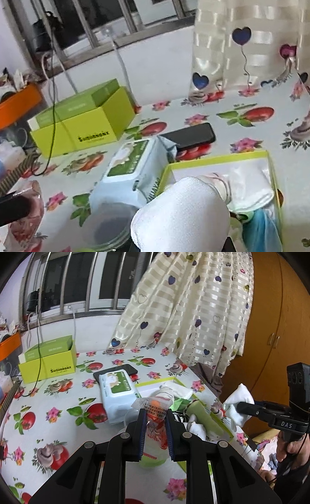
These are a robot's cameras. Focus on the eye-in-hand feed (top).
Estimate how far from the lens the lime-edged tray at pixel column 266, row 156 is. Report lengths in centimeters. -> Approximately 33.4 cm
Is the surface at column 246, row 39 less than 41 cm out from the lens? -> No
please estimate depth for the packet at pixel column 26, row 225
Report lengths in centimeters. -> Approximately 19.0 cm
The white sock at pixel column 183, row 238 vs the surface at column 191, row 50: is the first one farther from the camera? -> No
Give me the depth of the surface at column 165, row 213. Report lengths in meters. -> Approximately 0.103 m
